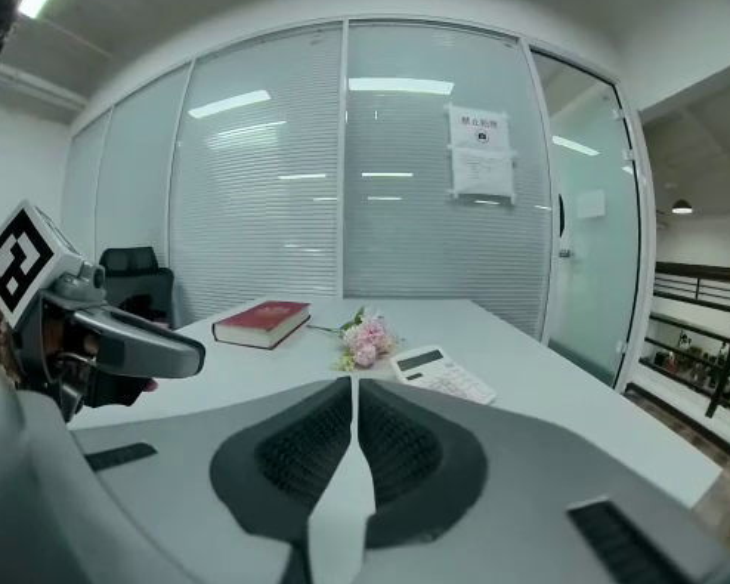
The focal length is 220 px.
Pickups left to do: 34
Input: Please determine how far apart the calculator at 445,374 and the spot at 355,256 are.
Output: 80.4 cm
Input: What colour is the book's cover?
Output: The book's cover is red.
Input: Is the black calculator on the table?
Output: There is a calculator on the table, but it is white, not black.
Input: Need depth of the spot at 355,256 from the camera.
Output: 108.7 cm
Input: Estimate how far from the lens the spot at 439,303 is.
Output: 100.0 cm
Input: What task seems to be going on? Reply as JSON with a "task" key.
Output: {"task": "handling items on a table with grippers"}
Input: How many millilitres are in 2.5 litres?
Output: 2,500 millilitres
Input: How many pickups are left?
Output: There are 34 pickups left to do.
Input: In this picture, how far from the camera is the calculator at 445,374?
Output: 37.3 cm
